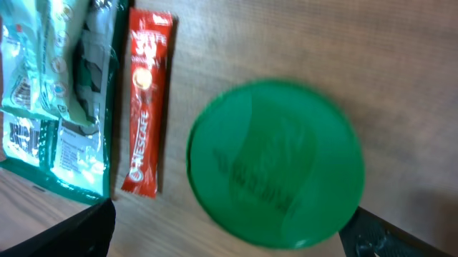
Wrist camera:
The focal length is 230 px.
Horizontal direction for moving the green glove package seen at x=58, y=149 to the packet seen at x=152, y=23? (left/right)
right
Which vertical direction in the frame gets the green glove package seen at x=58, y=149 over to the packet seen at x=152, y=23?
up
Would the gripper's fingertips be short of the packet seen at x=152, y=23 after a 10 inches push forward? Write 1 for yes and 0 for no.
0
